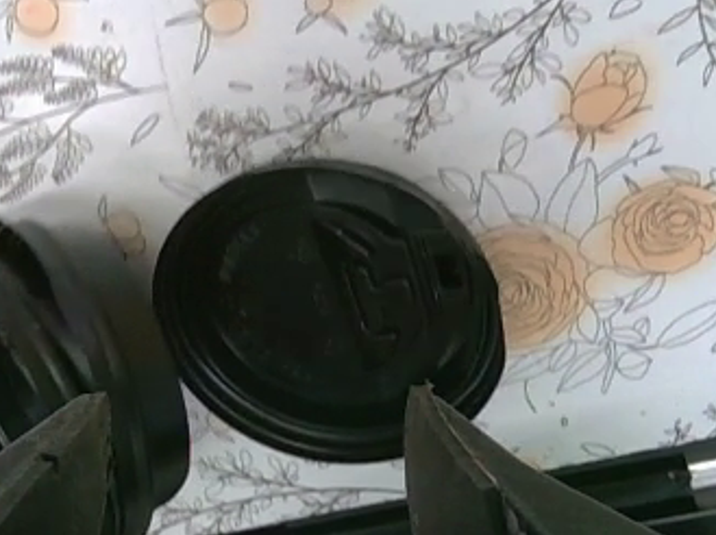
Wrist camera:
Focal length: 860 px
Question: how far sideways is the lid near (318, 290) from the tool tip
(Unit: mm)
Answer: right 16 millimeters

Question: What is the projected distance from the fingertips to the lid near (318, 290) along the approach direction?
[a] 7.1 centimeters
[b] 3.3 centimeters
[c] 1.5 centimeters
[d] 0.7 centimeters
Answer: a

